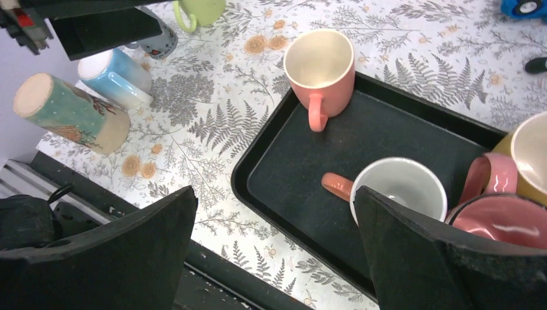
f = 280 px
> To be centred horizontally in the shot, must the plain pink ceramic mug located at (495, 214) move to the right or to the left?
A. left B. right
A. left
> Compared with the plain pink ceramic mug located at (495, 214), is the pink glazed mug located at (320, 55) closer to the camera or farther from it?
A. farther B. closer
A. farther
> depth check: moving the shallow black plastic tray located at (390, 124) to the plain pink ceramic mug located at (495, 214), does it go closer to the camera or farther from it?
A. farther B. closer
B. closer
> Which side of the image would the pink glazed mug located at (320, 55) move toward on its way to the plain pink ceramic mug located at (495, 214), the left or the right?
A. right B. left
A. right
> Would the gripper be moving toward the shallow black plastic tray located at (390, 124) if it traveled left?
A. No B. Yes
A. No
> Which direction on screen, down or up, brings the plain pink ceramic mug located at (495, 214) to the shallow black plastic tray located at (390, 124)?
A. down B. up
B. up
